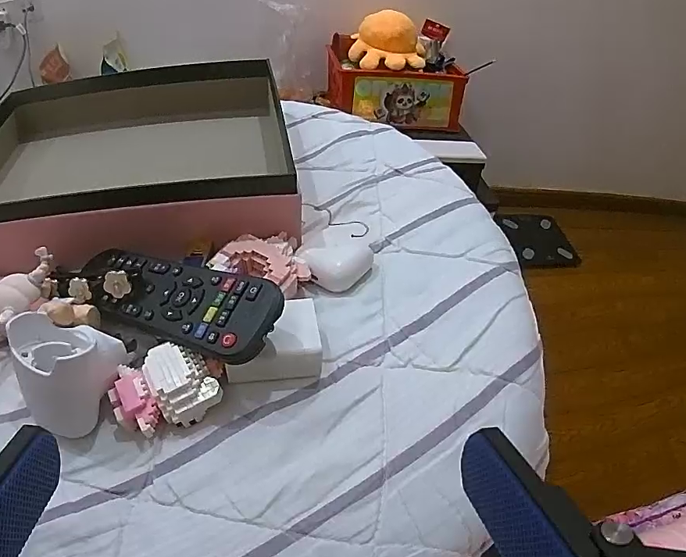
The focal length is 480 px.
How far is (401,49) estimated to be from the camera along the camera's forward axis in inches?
41.87

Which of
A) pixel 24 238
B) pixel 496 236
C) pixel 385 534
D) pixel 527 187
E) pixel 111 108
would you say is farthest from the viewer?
pixel 527 187

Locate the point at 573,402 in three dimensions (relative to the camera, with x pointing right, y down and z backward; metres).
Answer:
(0.592, 0.299, -1.091)

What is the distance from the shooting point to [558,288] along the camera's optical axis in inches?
54.82

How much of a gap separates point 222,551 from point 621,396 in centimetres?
126.3

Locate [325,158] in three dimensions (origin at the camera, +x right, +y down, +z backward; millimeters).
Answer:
(-13, -104, -411)

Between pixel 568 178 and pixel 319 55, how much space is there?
3.378 ft

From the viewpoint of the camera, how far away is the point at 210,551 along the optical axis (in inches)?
6.80

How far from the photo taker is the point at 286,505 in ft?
0.63

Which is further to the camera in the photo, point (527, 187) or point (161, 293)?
point (527, 187)

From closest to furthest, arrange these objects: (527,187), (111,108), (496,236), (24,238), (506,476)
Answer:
(506,476), (24,238), (496,236), (111,108), (527,187)

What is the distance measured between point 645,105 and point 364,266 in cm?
175.3

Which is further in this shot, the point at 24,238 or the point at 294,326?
the point at 24,238

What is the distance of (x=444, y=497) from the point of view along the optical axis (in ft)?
0.67

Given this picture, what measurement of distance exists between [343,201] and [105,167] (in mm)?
212

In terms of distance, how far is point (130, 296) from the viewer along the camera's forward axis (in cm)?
24.8

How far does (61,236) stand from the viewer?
27.4 centimetres

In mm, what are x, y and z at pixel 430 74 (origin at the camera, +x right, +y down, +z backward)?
(224, -484, -1075)

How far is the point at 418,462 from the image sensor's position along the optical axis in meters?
0.21

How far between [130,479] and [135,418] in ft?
0.10

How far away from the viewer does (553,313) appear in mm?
1311

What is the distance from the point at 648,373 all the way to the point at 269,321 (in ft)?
4.50

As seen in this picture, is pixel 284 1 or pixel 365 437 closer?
pixel 365 437
